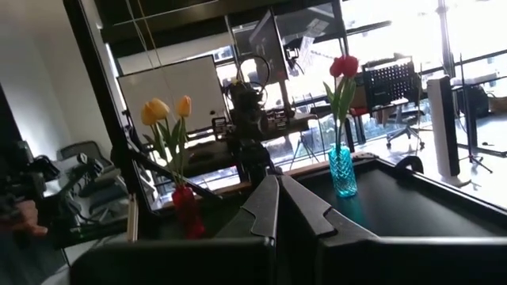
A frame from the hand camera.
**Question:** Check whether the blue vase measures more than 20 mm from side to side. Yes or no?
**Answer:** yes

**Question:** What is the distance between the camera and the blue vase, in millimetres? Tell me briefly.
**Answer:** Around 626 mm.

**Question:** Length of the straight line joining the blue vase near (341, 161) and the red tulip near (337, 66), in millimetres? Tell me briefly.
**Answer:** 224 mm

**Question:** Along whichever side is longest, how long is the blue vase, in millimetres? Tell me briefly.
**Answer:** 107 mm or so.

